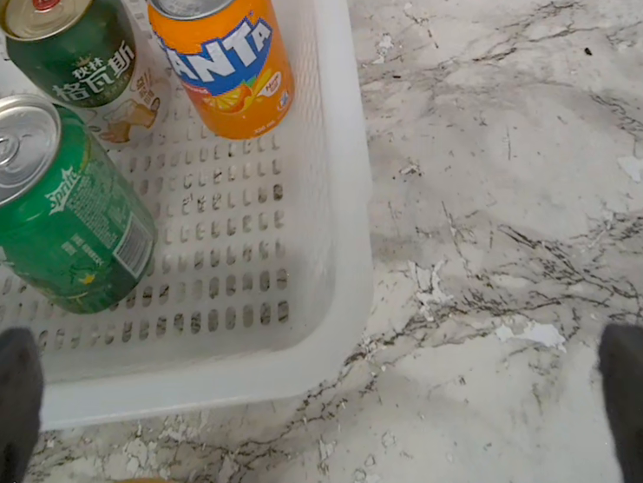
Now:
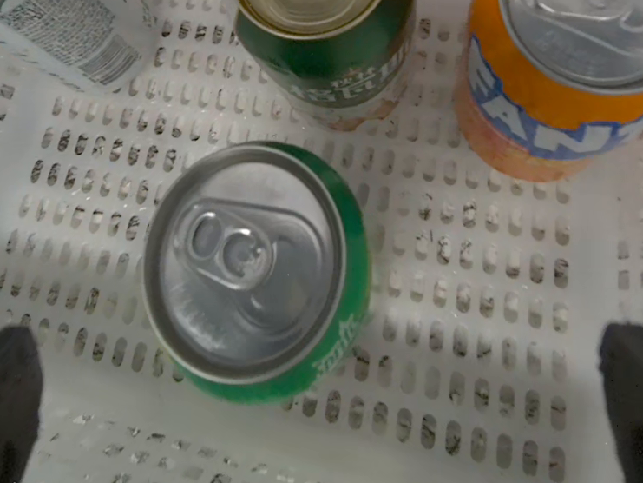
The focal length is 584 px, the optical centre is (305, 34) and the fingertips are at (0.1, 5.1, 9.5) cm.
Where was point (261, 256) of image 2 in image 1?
[11, 146]
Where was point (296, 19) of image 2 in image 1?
[39, 31]
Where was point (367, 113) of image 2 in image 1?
[126, 116]
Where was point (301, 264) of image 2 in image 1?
[36, 142]
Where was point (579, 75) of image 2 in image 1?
[193, 15]
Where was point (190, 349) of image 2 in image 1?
out of view
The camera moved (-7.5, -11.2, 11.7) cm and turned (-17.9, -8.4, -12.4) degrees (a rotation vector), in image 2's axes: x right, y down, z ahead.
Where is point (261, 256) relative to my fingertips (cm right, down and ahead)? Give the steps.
Match in image 1: (11, 146)
Lens distortion: small
Corrected for the turn = (11, 146) rotated by (17.9, 8.4, 12.4) degrees = (114, -92)
Disparity in y = -92 - 256 = -348 px
Pixels from centre = -92 - 34 = -126 px
Depth = (focal length · move down - pixels from centre · move ahead) / disparity = (584 · (-11.2) - (-126) · 11.7) / (-348) = (-6540.8 - (-1474.2)) / (-348) = -5066.6 / (-348) = 14.6 cm
Right of the camera ≈ -1.1 cm
Down from the camera ≈ 5.2 cm
From the fingertips = (right, down, depth) - fingertips = (-1.1, 5.2, 14.6) - (0.1, 5.1, 9.5) = (-1.2, 0.1, 5.1) cm
If I closed now, would that point be between the fingertips? no
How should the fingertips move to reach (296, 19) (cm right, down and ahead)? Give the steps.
Match in image 1: (39, 31)
Lens distortion: small
Corrected for the turn = (39, 31) rotated by (17.9, 8.4, 12.4) degrees = (150, -202)
Disparity in y = -202 - 19 = -221 px
Pixels from centre = -202 - 34 = -236 px
Depth = (focal length · move down - pixels from centre · move ahead) / disparity = (584 · (-11.2) - (-236) · 11.7) / (-221) = (-6540.8 - (-2761.2)) / (-221) = -3779.6 / (-221) = 17.1 cm
Right of the camera = (x - centre x) · depth / focal length = (296 - 305) · 17.1 / 584 = -0.3 cm
Down from the camera = (y - centre y) · depth / focal length = (19 - 34) · 17.1 / 584 = -0.4 cm
From the fingertips = (right, down, depth) - fingertips = (-0.3, -0.4, 17.1) - (0.1, 5.1, 9.5) = (-0.4, -5.5, 7.6) cm
If I closed now, would that point be between the fingertips? no
